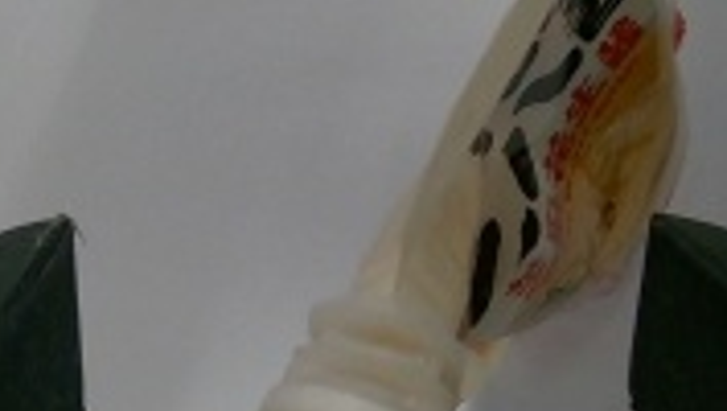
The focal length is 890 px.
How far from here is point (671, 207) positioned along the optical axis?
0.240m

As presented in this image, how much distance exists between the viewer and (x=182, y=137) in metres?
0.243

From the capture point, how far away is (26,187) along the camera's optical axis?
23.6 cm

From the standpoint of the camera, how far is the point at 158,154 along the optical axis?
0.790ft

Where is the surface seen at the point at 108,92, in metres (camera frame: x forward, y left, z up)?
(0.247, 0.073, 0.032)

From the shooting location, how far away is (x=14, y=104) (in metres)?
0.245

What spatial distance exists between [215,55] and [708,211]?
13.8cm

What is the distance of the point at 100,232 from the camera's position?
23.2 cm

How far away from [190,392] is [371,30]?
4.45 inches

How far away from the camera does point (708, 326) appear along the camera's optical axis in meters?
0.098

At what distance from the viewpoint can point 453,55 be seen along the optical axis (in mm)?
255

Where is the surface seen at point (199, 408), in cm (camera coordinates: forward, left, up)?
(21.6, 4.1, -5.0)

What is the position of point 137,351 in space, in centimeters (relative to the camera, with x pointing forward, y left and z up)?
(22.1, 5.8, -3.7)

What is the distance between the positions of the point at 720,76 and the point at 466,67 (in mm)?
68

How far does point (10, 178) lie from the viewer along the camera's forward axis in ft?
0.776
